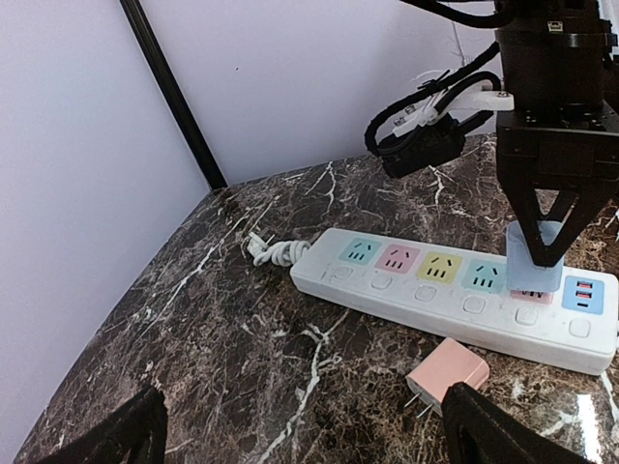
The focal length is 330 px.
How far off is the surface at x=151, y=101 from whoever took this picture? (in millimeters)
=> 639 mm
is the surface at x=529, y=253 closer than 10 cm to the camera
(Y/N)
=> N
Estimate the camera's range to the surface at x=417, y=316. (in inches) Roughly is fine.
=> 10 in
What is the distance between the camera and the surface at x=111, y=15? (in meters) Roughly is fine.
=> 0.53 m
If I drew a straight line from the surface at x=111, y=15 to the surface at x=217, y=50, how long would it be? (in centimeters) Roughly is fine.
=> 26 cm
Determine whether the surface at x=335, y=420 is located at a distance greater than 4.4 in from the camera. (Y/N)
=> Y
